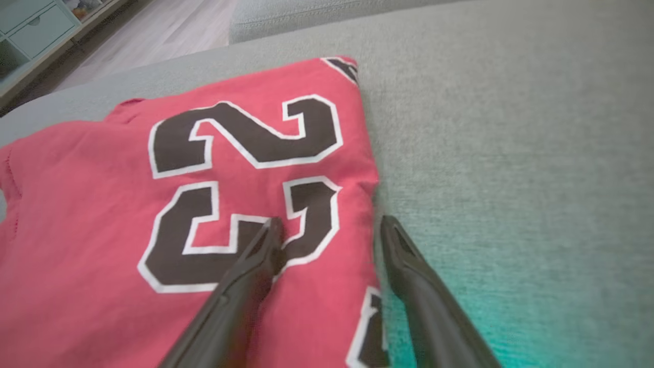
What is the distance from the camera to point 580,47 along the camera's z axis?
0.127 m

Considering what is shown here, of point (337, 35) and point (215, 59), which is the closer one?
point (337, 35)

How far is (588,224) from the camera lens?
0.082m

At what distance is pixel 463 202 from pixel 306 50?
0.584ft

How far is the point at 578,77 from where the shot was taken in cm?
11.5

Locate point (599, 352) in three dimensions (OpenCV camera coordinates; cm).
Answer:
(7.7, 4.2, 6.6)

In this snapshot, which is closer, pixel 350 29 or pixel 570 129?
pixel 570 129

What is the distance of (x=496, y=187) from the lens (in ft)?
0.312

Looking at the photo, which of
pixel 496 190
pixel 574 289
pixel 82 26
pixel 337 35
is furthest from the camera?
pixel 82 26

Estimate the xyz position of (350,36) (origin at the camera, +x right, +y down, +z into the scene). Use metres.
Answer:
(0.018, -0.133, 0.197)

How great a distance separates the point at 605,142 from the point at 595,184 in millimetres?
24

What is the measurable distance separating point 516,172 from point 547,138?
0.024 meters

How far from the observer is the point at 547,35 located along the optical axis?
5.48 inches

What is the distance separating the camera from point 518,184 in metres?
0.094

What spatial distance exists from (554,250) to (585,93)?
8.5cm

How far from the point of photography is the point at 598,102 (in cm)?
10.6

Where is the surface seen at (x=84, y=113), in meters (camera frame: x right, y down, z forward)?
(-0.265, -0.099, 0.263)

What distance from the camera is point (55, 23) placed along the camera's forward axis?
4.576 ft

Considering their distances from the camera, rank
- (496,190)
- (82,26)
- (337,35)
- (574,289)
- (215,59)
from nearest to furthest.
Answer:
(574,289)
(496,190)
(337,35)
(215,59)
(82,26)

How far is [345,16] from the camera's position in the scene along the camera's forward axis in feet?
1.174

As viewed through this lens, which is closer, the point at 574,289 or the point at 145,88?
the point at 574,289

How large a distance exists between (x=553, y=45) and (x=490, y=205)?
4.58 inches

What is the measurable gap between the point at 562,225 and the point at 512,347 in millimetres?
45
